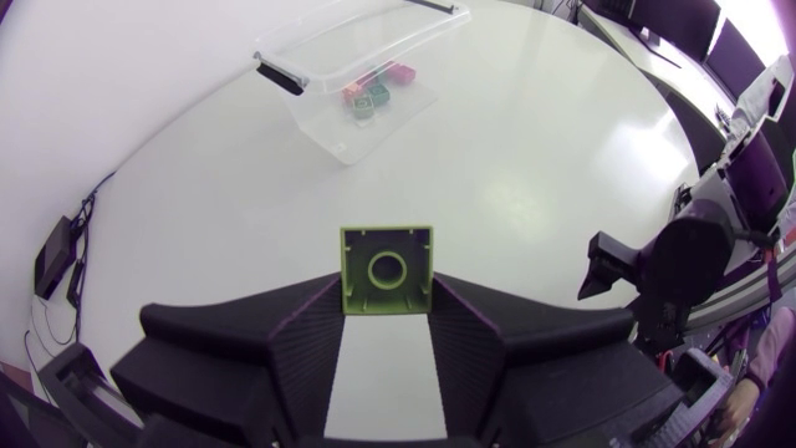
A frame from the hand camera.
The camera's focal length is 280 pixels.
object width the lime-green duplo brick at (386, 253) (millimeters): 33
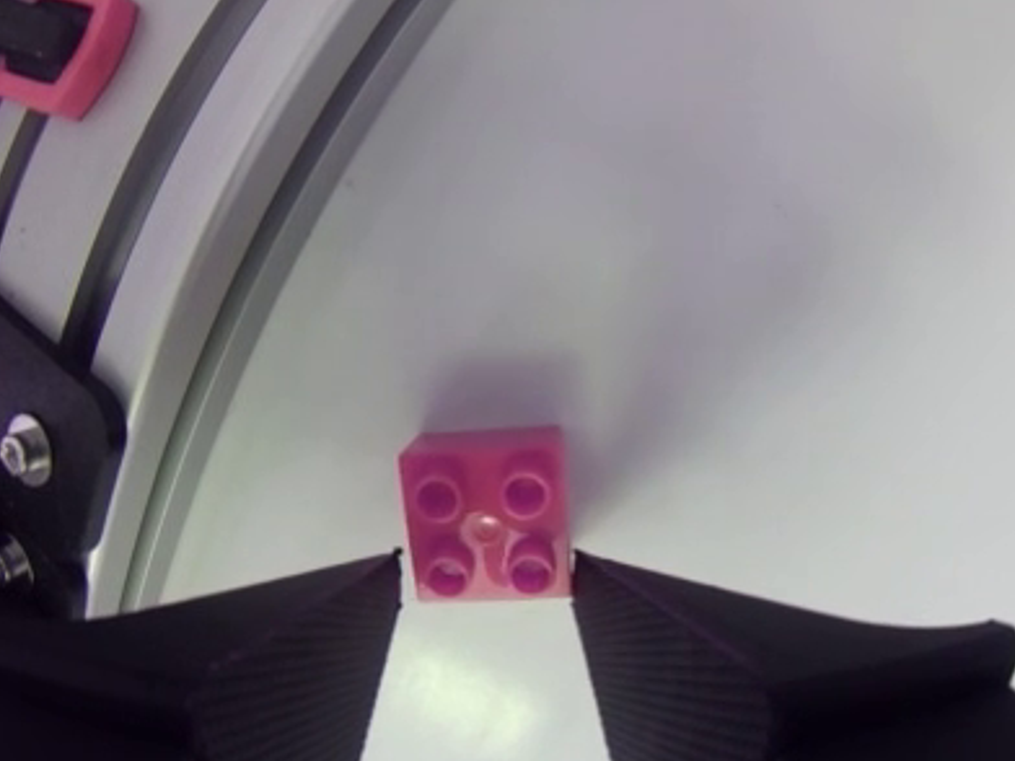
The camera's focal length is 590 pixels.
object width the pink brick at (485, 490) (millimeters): 35
